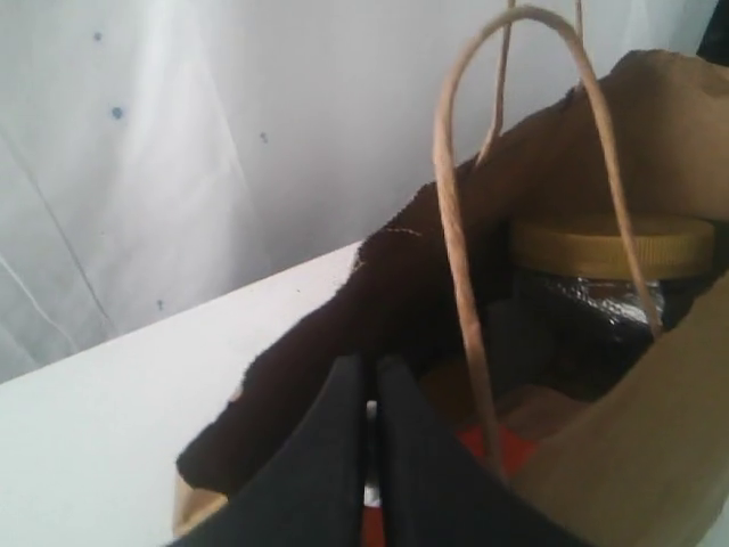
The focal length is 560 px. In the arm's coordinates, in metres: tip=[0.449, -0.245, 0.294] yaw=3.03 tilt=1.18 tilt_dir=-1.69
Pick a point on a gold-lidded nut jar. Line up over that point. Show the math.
Gold-lidded nut jar: at (608, 245)
Where the gripper would land: below the picture
Offset right in the picture ≈ 0.105 m
Offset up in the picture ≈ 0.113 m
Picture right, in the arm's axes = (cos(yaw), sin(yaw)) = (cos(3.03), sin(3.03)) = (-0.994, 0.111)
Picture up, in the arm's axes = (-sin(yaw), cos(yaw)) = (-0.111, -0.994)
Move = offset right × picture right + offset up × picture up = 0.105 × (-0.994, 0.111) + 0.113 × (-0.111, -0.994) = (-0.117, -0.101) m
Target = tip + move = (0.449, -0.245) + (-0.117, -0.101) = (0.332, -0.346) m
Distance to move = √((-0.117)² + (-0.101)²) = 0.155 m
Lined up already (within 0.02 m)? 0.155 ≥ 0.02, so no
